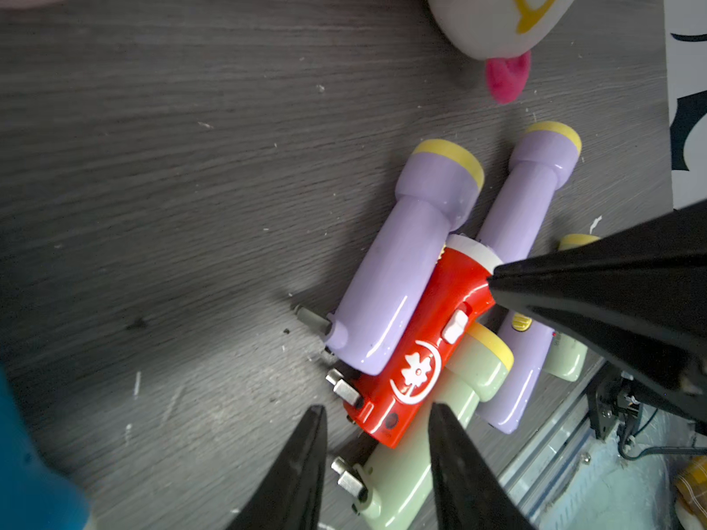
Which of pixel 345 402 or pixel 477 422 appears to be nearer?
pixel 345 402

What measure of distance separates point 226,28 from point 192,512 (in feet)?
0.670

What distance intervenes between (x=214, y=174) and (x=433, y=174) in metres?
0.104

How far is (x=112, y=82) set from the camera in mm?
118

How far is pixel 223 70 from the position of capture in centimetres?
13.4

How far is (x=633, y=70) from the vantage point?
0.344 m

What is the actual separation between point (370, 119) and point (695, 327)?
0.518ft

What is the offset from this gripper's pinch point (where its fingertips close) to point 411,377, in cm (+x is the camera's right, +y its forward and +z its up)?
(2.4, 5.8, -0.8)

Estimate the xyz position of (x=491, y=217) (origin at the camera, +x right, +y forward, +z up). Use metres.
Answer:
(0.099, 0.204, 0.032)

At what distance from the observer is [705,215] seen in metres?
0.071

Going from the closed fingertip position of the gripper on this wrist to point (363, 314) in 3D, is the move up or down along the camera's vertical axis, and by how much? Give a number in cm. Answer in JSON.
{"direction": "up", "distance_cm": 2.6}

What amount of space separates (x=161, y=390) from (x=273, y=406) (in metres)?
0.050

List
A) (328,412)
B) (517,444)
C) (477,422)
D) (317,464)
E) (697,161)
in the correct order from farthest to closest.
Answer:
(697,161) → (517,444) → (477,422) → (328,412) → (317,464)

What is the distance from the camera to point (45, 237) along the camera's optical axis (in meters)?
0.113

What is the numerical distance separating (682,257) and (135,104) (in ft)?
0.618

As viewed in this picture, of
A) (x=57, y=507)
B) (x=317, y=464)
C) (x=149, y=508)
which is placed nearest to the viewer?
(x=317, y=464)

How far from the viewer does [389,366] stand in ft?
0.510

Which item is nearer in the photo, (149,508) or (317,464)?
(317,464)

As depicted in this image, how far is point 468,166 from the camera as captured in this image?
0.150m

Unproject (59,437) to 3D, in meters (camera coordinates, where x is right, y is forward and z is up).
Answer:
(-0.108, 0.119, -0.059)

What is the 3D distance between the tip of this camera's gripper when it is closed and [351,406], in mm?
64

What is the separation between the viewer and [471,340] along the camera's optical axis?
172mm

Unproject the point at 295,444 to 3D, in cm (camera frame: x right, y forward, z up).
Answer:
(-1.4, 7.5, -4.1)

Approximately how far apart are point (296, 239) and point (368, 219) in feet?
0.147

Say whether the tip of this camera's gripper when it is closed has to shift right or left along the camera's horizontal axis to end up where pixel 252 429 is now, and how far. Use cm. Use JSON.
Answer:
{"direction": "left", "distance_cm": 5.6}

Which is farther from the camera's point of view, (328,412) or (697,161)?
(697,161)

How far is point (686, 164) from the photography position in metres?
0.469
